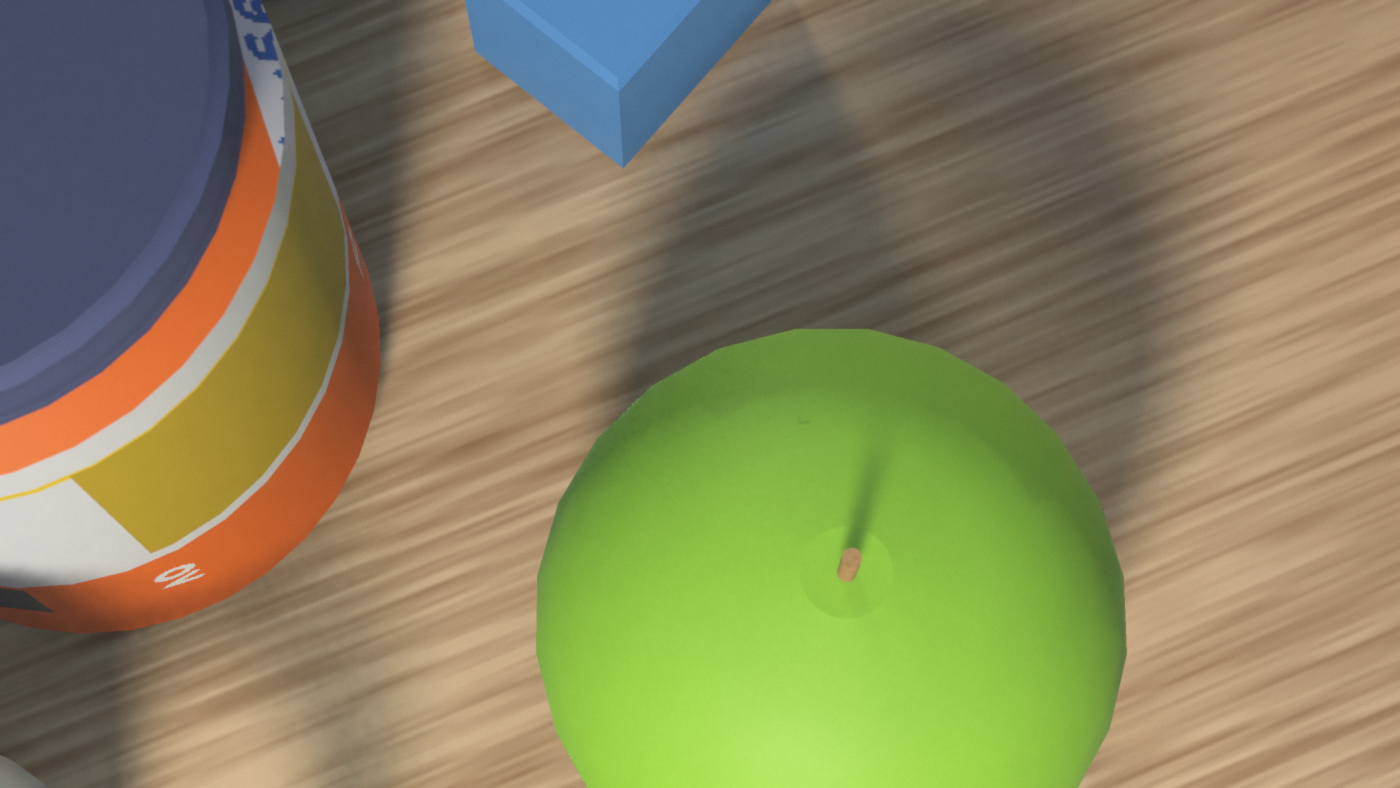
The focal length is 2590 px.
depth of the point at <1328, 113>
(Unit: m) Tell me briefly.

Looks like 0.427 m.

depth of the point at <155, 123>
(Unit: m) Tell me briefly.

Looks like 0.287 m.

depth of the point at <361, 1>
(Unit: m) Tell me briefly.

Looks like 0.431 m.

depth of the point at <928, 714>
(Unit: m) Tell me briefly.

Looks like 0.330 m.

